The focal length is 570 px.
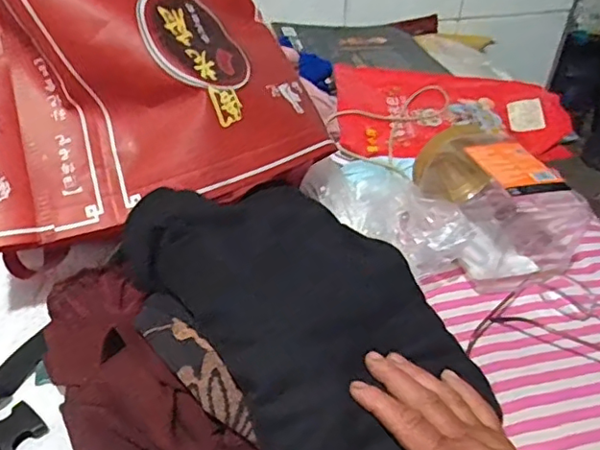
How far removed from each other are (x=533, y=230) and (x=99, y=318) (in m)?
0.431

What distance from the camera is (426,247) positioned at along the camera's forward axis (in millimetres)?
522

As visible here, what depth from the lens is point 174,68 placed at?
462 mm

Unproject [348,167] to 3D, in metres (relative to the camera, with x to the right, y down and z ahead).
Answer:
(0.055, -0.067, 0.695)

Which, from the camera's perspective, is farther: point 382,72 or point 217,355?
point 382,72

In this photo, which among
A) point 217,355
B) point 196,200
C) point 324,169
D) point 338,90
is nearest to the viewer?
point 217,355

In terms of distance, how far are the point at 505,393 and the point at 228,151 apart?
30.8 cm

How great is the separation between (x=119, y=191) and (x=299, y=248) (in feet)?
0.549

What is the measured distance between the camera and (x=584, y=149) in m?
1.979

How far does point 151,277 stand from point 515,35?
2.782 ft

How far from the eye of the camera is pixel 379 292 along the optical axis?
0.426 meters

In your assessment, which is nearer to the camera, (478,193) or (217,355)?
(217,355)

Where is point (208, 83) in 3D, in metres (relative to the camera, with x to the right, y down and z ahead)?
(-0.077, -0.115, 0.471)

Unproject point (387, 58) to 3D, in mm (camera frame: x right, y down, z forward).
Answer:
(126, -246, 873)

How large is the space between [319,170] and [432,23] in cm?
50.5

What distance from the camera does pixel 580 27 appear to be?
5.983ft

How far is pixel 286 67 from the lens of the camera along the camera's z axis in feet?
1.883

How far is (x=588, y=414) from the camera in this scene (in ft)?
1.534

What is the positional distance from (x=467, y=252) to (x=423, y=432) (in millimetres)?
279

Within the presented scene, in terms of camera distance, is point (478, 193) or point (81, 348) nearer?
point (81, 348)

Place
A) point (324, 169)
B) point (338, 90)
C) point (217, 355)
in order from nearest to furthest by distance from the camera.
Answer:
point (217, 355) < point (324, 169) < point (338, 90)

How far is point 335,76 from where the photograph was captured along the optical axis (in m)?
0.804

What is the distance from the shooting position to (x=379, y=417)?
0.354m
